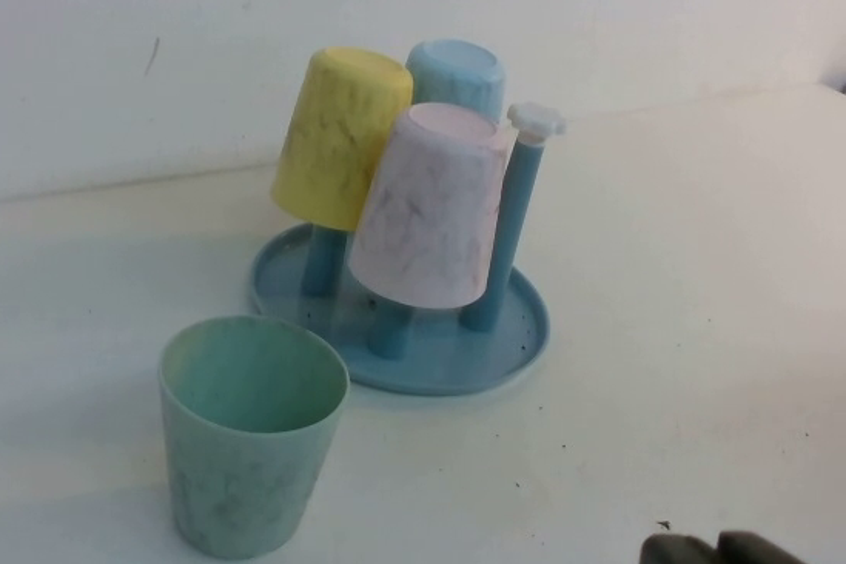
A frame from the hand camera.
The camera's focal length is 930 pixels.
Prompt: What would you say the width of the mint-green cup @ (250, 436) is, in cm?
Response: 6.4 cm

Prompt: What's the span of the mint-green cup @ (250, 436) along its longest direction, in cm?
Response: 10.2 cm

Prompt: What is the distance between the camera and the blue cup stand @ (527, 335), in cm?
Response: 55.2 cm

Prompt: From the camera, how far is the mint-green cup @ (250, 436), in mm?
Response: 332 mm

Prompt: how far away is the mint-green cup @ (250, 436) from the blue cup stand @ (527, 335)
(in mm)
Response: 265 mm

